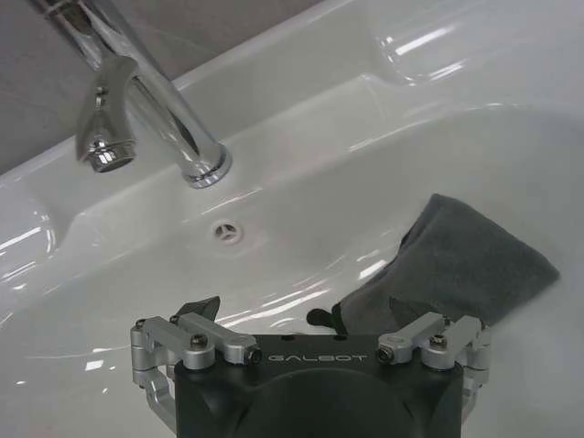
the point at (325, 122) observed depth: 341 millimetres
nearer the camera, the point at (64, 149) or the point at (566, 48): The point at (566, 48)
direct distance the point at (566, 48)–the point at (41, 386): 547 millimetres
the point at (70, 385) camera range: 346 millimetres
